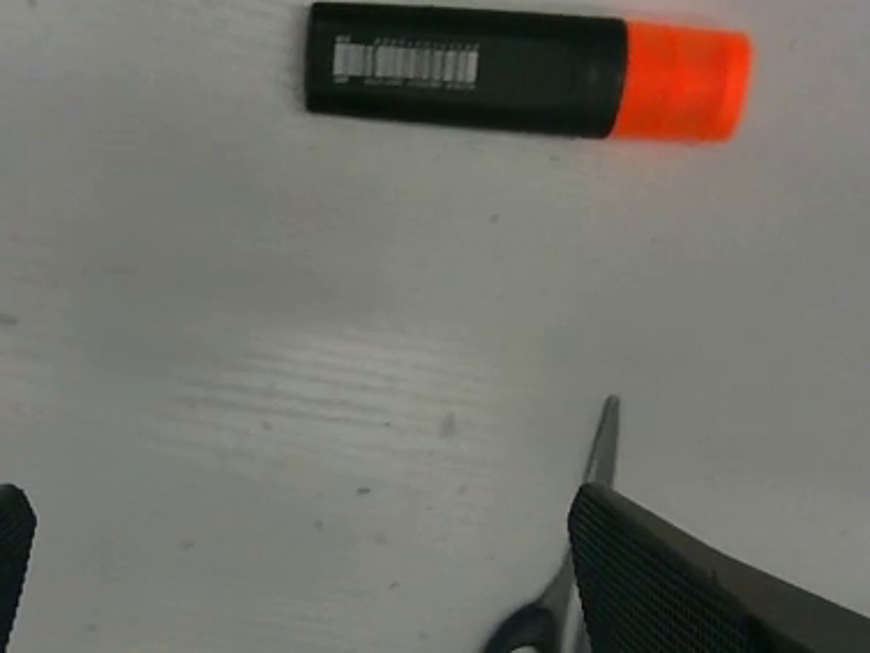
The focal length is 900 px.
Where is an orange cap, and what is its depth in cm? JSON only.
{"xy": [684, 74], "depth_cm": 21.0}
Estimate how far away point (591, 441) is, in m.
0.255
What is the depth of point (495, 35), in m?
0.203
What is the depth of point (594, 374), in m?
0.249
